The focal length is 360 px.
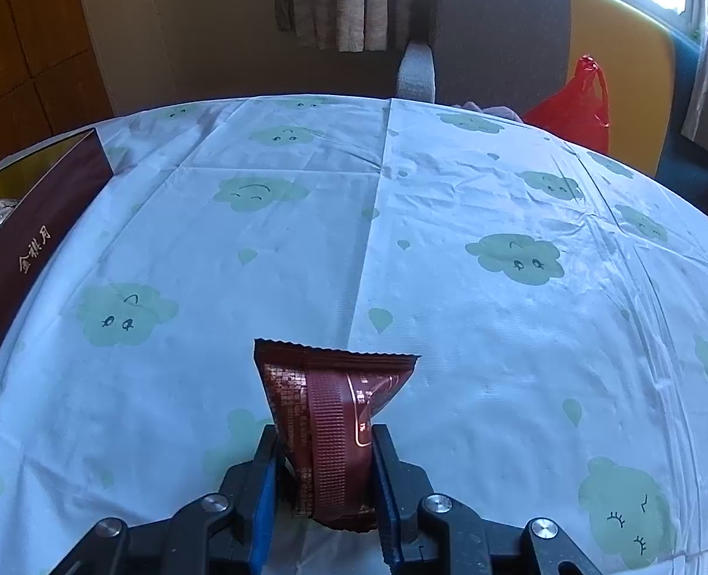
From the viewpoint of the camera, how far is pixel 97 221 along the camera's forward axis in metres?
0.216

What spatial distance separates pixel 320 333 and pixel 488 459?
91mm

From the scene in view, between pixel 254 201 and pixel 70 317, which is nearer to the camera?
pixel 70 317

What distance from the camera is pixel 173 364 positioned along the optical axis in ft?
0.474

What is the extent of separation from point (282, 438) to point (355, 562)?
0.051 meters

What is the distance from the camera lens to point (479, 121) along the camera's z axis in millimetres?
350

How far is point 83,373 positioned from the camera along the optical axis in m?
0.136

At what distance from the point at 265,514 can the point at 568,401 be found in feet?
0.451

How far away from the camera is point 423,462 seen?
11.9 centimetres

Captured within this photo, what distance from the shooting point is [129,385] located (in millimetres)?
135

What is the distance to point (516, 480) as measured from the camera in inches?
4.44

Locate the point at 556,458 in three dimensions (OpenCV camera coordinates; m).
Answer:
(0.087, 0.067, 0.118)

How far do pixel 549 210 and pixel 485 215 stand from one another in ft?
0.208

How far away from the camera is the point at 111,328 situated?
0.157m

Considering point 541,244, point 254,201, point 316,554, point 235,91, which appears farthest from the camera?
point 235,91

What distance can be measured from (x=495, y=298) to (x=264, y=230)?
13.8 centimetres

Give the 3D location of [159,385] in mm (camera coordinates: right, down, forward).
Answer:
(-86, 41, 136)

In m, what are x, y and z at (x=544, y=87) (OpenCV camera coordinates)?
(0.534, -0.577, 0.779)

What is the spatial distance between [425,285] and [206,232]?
0.136 meters

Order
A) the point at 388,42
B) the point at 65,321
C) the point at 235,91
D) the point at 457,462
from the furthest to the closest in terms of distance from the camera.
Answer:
the point at 235,91 > the point at 388,42 > the point at 65,321 > the point at 457,462

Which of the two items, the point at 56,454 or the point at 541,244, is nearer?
the point at 56,454

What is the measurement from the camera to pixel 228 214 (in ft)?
0.733

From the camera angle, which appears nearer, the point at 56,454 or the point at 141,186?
the point at 56,454
